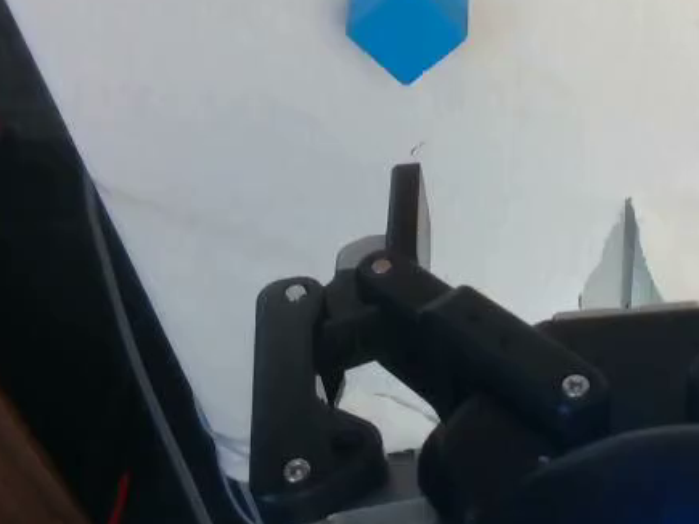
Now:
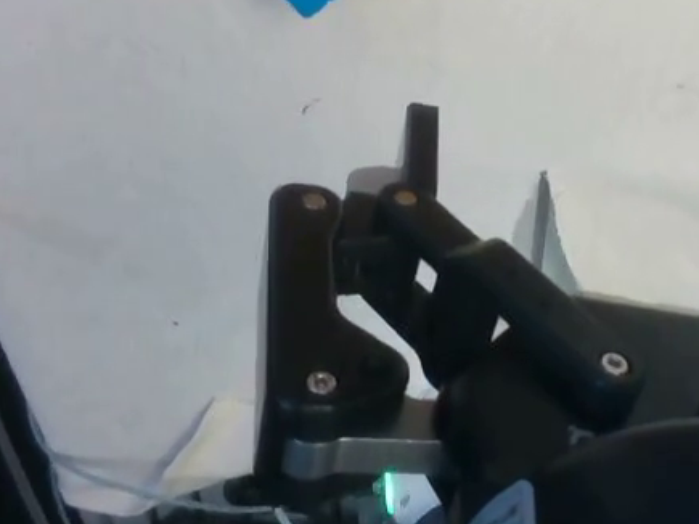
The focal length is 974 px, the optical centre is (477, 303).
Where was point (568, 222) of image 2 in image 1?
[653, 242]
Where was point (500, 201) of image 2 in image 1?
[587, 227]
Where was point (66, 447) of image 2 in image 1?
[225, 429]
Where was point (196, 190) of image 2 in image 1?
[324, 220]
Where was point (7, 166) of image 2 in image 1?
[171, 204]
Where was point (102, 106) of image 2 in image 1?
[245, 155]
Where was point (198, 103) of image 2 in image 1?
[323, 150]
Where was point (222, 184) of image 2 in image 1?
[345, 214]
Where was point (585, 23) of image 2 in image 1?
[658, 72]
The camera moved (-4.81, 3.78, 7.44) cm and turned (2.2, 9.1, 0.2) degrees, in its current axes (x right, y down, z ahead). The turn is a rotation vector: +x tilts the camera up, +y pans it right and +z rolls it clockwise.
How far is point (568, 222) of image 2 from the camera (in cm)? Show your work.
Match in image 1: (653, 242)
Lens distortion: small
With the camera's turn undone = (653, 242) rotated by (-2.2, -9.1, -0.2) degrees = (496, 280)
Shift in x = 496 − 568 = -72 px
Pixels from centre = 496 − 477 = 19 px
Depth = (focal length × move right − pixels from centre × move ahead) / shift = (974 × (-4.81) − 19 × 7.44) / (-72) = (-4684.94 − 141.36) / (-72) = -4826.3 / (-72) = 67.0 cm
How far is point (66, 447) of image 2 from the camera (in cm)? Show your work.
Match in image 1: (225, 429)
Lens distortion: small
With the camera's turn undone = (225, 429) rotated by (-2.2, -9.1, -0.2) degrees = (50, 477)
Shift in y = 477 − 447 = 30 px
Pixels from centre = 477 − 303 = 174 px
Depth = (focal length × move down − pixels from centre × move ahead) / shift = (974 × 3.78 − 174 × 7.44) / 30 = (3681.72 − 1294.56) / 30 = 2387.16 / 30 = 79.6 cm
